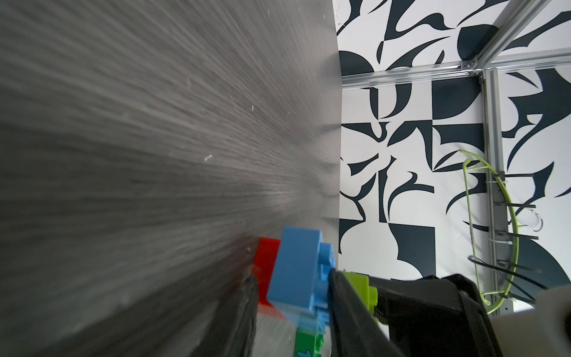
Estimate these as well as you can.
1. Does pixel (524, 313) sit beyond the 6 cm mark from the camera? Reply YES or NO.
YES.
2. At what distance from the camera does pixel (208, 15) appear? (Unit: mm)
72 mm.
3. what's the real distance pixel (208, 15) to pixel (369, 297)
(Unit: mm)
150 mm.
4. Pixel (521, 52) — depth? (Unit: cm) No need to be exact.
58 cm.
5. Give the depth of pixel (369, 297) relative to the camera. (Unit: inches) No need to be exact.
5 in.
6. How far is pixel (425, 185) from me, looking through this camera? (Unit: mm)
642 mm.
